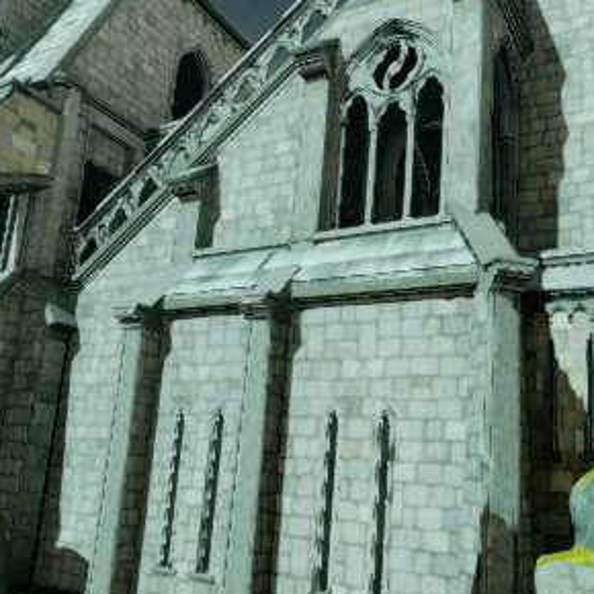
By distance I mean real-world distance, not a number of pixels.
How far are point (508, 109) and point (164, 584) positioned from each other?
40.0 ft

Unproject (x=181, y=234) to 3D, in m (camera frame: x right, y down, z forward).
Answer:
(-2.54, -1.34, 15.00)

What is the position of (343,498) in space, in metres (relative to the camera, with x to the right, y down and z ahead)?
(0.77, 3.31, 10.45)

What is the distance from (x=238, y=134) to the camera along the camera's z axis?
15.5m

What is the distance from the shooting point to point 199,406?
496 inches

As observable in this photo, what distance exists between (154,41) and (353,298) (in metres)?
14.4

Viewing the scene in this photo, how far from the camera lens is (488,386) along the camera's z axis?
9.29 metres

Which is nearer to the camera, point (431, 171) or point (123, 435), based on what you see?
point (123, 435)

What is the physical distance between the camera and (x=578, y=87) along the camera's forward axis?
1405 centimetres

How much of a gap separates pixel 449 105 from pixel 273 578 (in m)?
8.94

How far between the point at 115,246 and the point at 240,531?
28.0ft

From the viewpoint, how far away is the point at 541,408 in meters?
12.2

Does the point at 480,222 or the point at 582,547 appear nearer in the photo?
the point at 582,547

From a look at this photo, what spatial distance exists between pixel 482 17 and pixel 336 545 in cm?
976

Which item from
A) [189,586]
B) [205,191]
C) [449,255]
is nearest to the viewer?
[449,255]

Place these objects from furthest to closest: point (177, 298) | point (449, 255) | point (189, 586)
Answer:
point (177, 298) → point (189, 586) → point (449, 255)

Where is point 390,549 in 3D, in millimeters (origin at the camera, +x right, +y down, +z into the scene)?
(1454, 3921, 9785)

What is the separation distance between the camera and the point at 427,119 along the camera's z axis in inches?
635

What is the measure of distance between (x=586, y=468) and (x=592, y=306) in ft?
10.0

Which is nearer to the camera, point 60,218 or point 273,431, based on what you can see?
point 273,431

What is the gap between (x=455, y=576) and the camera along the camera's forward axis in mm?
9147

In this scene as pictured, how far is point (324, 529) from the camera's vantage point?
34.7ft

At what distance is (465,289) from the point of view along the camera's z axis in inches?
403
